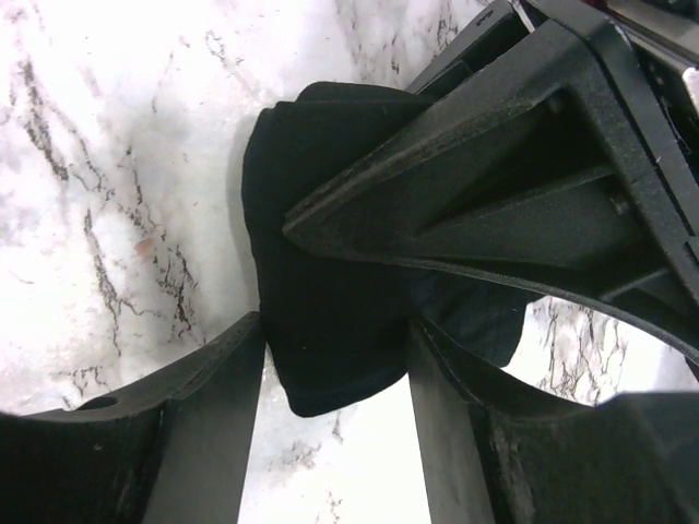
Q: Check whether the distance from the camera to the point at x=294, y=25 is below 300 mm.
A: yes
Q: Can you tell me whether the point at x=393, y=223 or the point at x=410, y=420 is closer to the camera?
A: Looks like the point at x=393, y=223.
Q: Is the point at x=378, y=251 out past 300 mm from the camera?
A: no
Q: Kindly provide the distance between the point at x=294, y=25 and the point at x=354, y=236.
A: Straight line: 70 mm.
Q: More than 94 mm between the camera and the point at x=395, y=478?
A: yes
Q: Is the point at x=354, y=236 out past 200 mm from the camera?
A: no
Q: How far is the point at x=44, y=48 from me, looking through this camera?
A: 112 mm, roughly.
